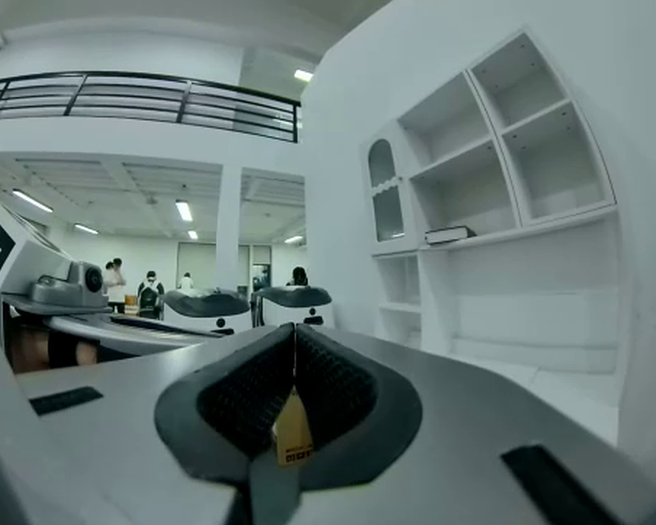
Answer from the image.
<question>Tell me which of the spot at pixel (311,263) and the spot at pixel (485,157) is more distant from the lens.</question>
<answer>the spot at pixel (311,263)</answer>
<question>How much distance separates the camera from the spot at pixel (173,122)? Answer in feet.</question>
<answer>5.8 feet</answer>
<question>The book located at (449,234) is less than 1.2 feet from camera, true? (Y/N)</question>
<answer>N</answer>
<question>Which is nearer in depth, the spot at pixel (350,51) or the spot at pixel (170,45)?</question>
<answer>the spot at pixel (350,51)</answer>
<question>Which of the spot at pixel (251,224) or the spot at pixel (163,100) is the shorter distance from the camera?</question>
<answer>the spot at pixel (163,100)</answer>
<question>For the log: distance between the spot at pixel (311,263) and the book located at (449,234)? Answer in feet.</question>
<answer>5.5 feet</answer>
